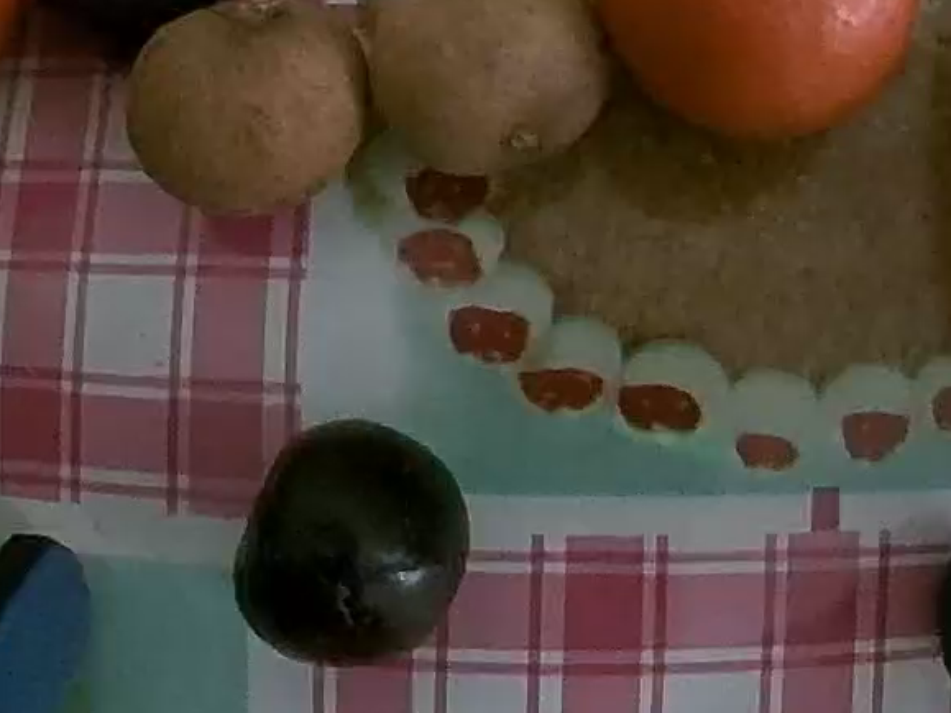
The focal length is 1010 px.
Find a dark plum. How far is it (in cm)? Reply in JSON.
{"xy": [350, 539], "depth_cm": 9.5}
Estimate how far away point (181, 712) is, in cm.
11.0
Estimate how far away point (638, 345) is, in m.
0.118
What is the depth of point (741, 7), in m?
0.094
